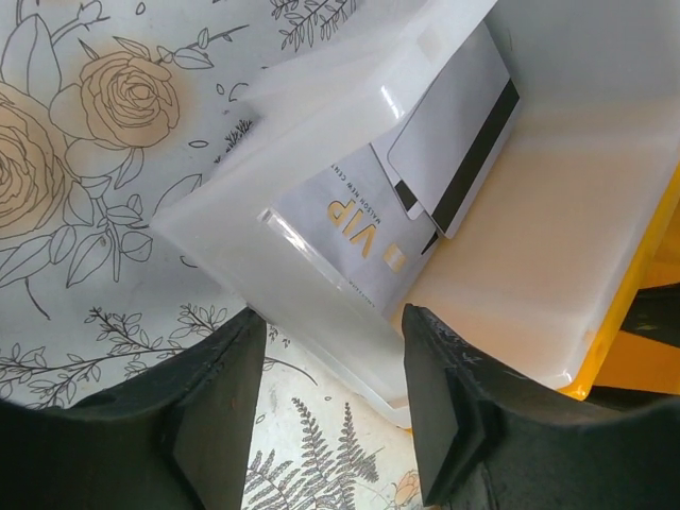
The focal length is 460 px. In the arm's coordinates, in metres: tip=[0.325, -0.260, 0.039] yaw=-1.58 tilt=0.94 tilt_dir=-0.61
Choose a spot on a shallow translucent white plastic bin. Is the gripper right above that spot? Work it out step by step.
Shallow translucent white plastic bin: at (600, 55)
Spot straight below the gripper: (335, 317)
Offset right in the image ≈ 0.119 m
Offset up in the image ≈ 0.097 m
Image right, in the arm's axes = (cos(yaw), sin(yaw)) = (cos(-1.58), sin(-1.58)) = (-0.009, -1.000)
Image up, in the arm's axes = (-sin(yaw), cos(yaw)) = (1.000, -0.009)
Move = offset right · image right + offset up · image up = 0.119 · (-0.009, -1.000) + 0.097 · (1.000, -0.009) = (0.096, -0.120) m
New position = tip + move = (0.325, -0.260) + (0.096, -0.120) = (0.421, -0.380) m
Distance to move = √(0.096² + (-0.120)²) = 0.154 m
Lined up (within 0.02 m)? 0.154 ≥ 0.02, so no
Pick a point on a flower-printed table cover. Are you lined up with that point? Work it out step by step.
Flower-printed table cover: at (69, 117)
Spot straight below the gripper: (335, 317)
Offset right in the image ≈ -0.068 m
Offset up in the image ≈ 0.060 m
Image right, in the arm's axes = (cos(yaw), sin(yaw)) = (cos(-1.58), sin(-1.58)) = (-0.009, -1.000)
Image up, in the arm's axes = (-sin(yaw), cos(yaw)) = (1.000, -0.009)
Move = offset right · image right + offset up · image up = -0.068 · (-0.009, -1.000) + 0.060 · (1.000, -0.009) = (0.061, 0.067) m
New position = tip + move = (0.325, -0.260) + (0.061, 0.067) = (0.386, -0.193) m
Distance to move = √(0.061² + 0.067²) = 0.091 m
Lined up (within 0.02 m)? 0.091 ≥ 0.02, so no
